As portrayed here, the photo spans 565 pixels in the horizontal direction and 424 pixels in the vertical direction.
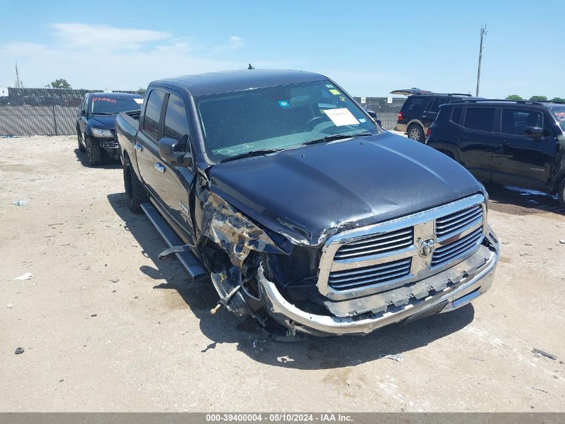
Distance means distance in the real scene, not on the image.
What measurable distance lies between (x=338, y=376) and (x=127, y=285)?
2660 millimetres

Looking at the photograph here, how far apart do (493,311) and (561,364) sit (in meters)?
0.85

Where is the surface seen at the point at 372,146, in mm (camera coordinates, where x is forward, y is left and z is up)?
(4180, -785, 574)

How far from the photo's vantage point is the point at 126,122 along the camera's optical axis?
7.17 m

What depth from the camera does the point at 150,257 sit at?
582cm

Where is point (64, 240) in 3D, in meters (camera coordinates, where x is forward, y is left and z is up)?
(6.52, 2.98, -0.38)

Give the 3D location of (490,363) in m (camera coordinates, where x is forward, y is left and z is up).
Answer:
(3.52, -1.53, -1.11)

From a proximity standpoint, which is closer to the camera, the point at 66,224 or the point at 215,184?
the point at 215,184

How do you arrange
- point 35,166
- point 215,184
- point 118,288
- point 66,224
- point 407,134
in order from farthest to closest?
1. point 407,134
2. point 35,166
3. point 66,224
4. point 118,288
5. point 215,184

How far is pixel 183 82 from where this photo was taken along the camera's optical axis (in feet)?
16.7

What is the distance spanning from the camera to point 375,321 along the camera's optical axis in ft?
10.3

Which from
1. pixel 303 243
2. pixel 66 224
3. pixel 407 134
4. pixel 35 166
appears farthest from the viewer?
pixel 407 134

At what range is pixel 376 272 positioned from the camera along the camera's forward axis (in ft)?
10.6

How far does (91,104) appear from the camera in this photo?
41.9 ft

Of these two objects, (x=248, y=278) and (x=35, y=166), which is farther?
(x=35, y=166)

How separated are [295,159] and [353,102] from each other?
1.67 meters

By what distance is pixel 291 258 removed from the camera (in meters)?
3.31

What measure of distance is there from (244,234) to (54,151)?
46.2 ft

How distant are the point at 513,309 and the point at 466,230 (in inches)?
48.6

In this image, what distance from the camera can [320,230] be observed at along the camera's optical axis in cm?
308

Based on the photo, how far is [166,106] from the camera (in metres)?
5.17

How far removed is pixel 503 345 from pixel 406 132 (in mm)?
14263
